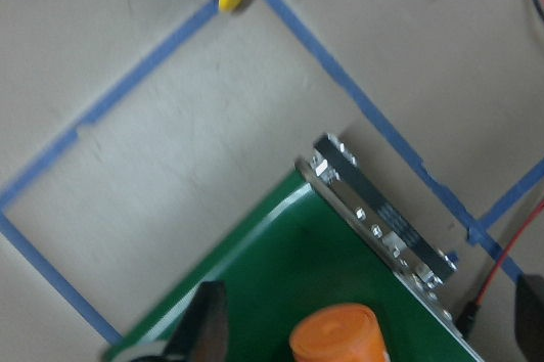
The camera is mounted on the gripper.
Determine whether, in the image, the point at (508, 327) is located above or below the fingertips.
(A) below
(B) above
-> A
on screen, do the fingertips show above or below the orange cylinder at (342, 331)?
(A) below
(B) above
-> B
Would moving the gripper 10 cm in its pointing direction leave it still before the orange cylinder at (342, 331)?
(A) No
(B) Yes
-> A
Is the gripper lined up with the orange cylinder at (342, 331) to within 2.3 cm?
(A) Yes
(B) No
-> B
